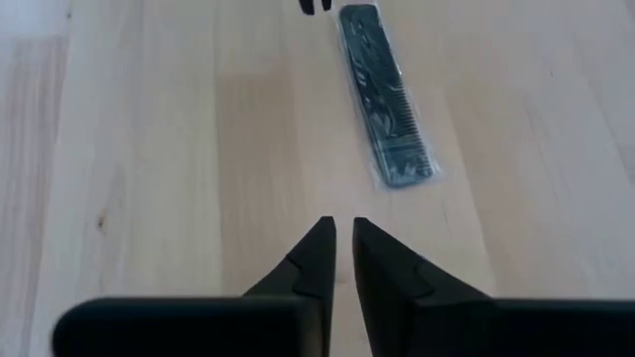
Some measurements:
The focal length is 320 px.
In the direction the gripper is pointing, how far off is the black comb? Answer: 4.2 inches
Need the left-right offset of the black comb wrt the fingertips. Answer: 1.2 inches right
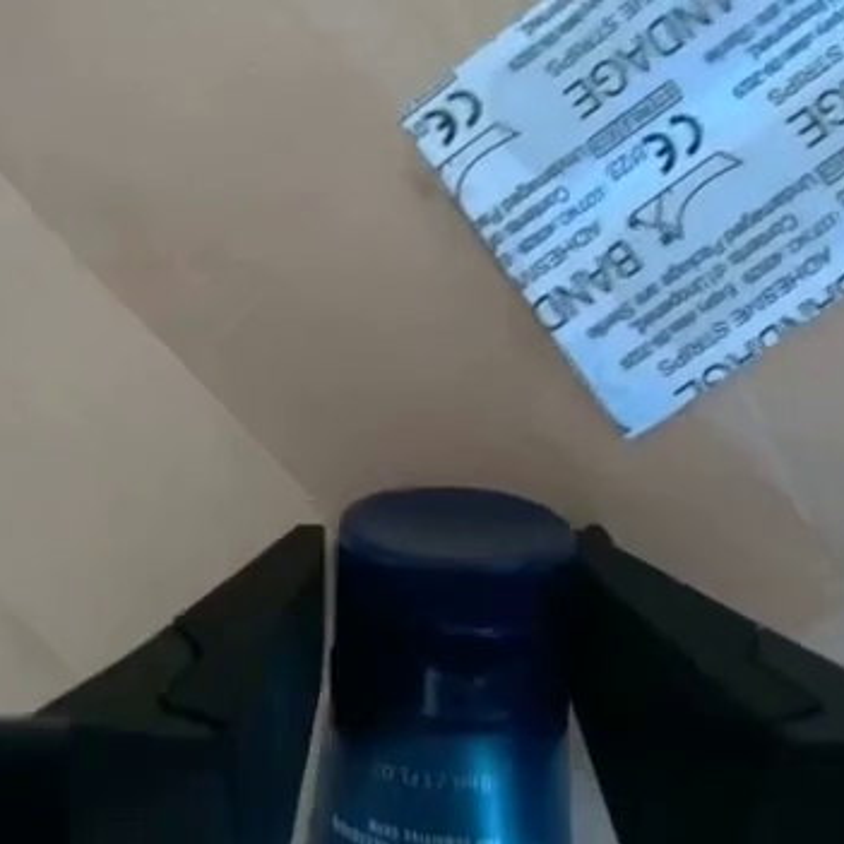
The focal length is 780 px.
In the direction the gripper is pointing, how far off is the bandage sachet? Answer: 0.5 inches
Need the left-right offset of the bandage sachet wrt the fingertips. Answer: 1.6 inches right
